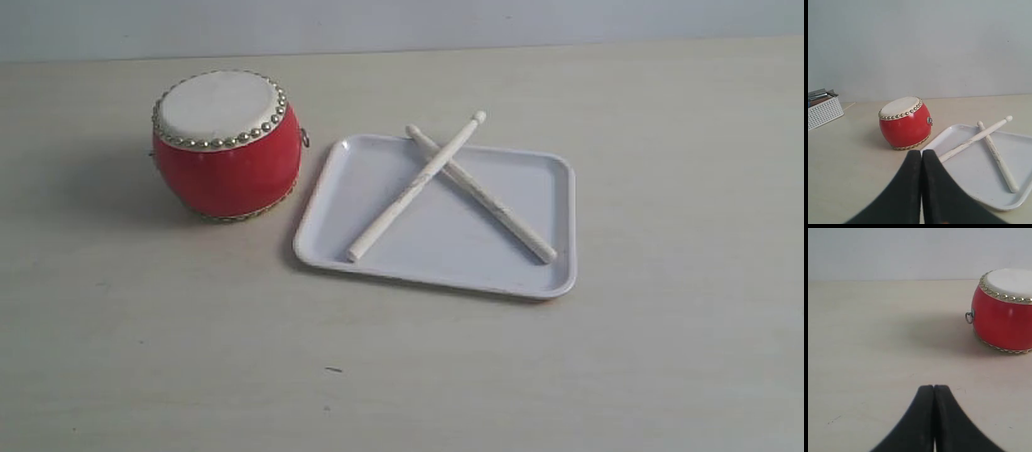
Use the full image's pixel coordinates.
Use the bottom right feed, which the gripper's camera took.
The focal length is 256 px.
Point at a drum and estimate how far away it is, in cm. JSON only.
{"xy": [1015, 309], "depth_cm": 36.9}
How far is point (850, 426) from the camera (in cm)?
30.4
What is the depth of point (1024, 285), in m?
0.386
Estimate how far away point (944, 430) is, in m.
0.080
